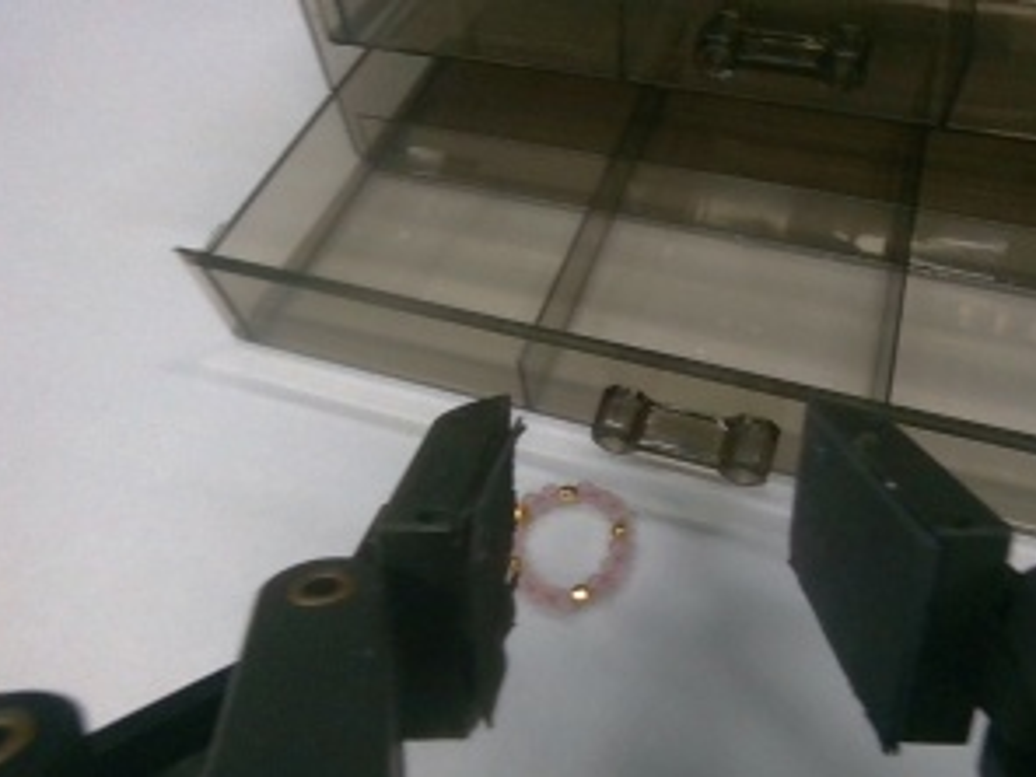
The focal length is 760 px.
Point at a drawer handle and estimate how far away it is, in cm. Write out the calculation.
Pixel: (726, 446)
Endpoints: (599, 413), (772, 457)
Apparent size = sqrt((772 - 599)^2 + (457 - 413)^2) = 179 px
Actual size: about 3.4 cm
Distance from the camera = focal length * actual size / apparent size = 760 * 3.4 / 179 = 14.4 cm
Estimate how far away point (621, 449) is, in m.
0.150
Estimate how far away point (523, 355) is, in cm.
15.3
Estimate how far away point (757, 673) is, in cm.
13.7
